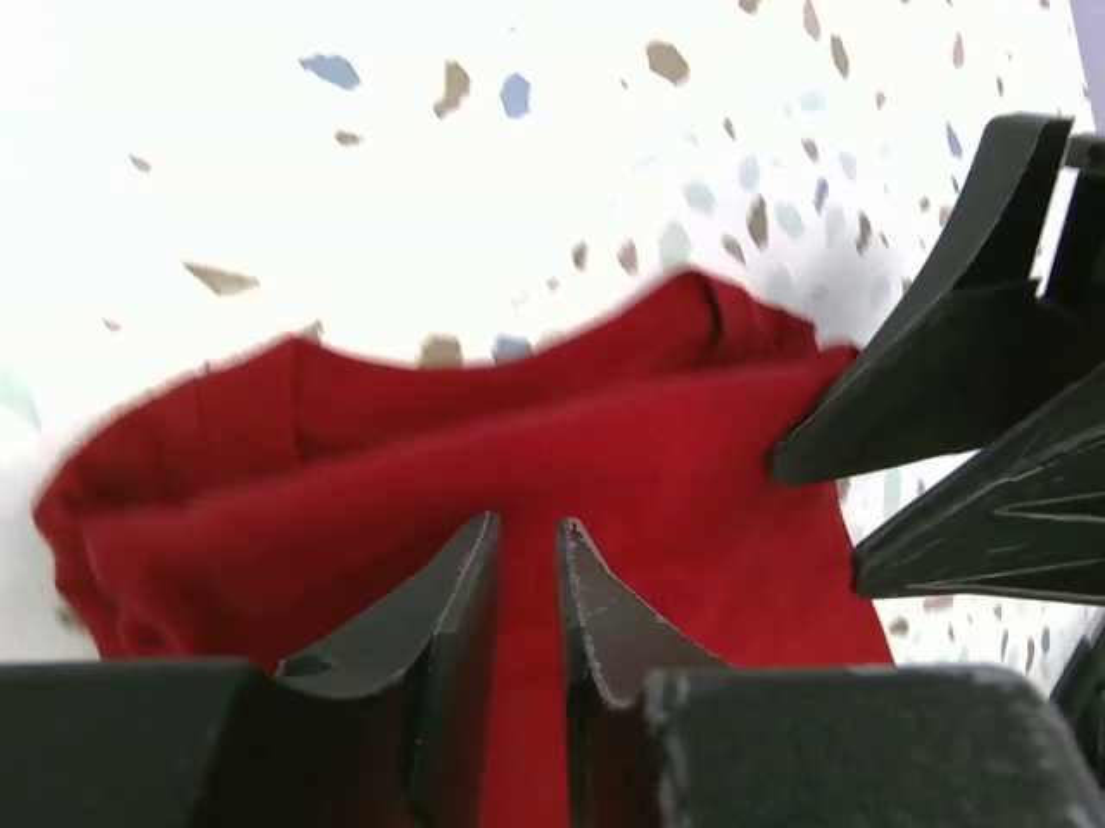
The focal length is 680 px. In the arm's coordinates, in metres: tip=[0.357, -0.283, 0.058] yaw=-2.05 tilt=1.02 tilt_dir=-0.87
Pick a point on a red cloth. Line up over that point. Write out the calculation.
Red cloth: pixel (263, 499)
Spot straight below the gripper: (439, 515)
Offset right in the image: about -0.050 m
Offset up in the image: about 0.007 m
Image right, in the arm's axes = (cos(yaw), sin(yaw)) = (cos(-2.05), sin(-2.05)) = (-0.461, -0.887)
Image up, in the arm's axes = (-sin(yaw), cos(yaw)) = (0.887, -0.461)
Move = offset right * image right + offset up * image up = -0.050 * (-0.461, -0.887) + 0.007 * (0.887, -0.461) = (0.029, 0.041) m
Target = tip + move = (0.357, -0.283) + (0.029, 0.041) = (0.386, -0.242) m
Length of the move = sqrt(0.029^2 + 0.041^2) = 0.050 m
Lined up already (within 0.02 m)? 0.050 >= 0.02, so no
